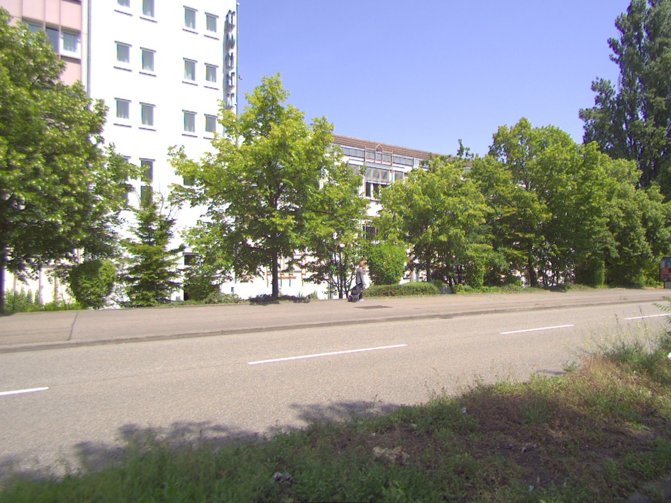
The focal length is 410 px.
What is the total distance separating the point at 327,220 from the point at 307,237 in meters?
1.60

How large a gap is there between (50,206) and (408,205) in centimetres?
1500

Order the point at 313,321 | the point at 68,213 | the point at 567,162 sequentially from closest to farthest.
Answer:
the point at 313,321 < the point at 68,213 < the point at 567,162

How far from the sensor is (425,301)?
16.4 meters

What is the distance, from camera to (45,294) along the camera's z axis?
20.5m

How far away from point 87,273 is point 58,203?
2.38m

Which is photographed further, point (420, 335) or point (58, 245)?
point (58, 245)

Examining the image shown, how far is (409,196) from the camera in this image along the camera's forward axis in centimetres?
2333

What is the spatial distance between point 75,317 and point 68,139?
16.9 feet

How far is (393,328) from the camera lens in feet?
33.4

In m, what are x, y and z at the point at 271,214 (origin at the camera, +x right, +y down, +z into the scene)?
(-2.65, -1.48, 17.17)

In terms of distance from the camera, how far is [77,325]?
32.8ft

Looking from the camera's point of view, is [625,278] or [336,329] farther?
[625,278]

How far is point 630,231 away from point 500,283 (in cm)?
1199

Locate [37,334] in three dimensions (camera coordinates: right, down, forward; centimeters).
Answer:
(-640, 171, 886)

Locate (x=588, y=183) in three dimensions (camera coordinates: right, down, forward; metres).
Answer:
(14.24, -3.67, 23.21)

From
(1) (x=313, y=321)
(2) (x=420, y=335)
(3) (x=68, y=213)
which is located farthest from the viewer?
(3) (x=68, y=213)

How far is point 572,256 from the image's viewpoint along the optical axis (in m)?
25.3

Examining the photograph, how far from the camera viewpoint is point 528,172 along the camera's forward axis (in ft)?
81.0

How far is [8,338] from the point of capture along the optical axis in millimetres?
8514

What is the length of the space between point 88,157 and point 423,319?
1200cm

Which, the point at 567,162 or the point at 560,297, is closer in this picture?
the point at 560,297

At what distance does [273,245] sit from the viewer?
15897mm
